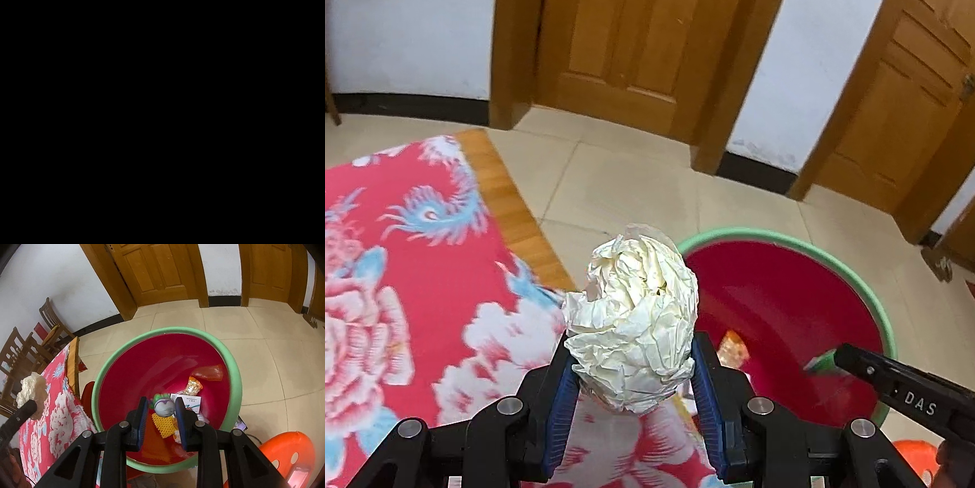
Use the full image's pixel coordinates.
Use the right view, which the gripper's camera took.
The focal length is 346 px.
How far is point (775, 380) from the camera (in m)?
0.439
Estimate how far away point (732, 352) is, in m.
0.461
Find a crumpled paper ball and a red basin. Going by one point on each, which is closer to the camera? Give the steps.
Crumpled paper ball: pixel (632, 316), depth ≈ 9.7 cm
Red basin: pixel (786, 316), depth ≈ 39.6 cm
Comparison: 9.7 < 39.6
Closer: crumpled paper ball
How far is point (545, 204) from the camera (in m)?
1.081
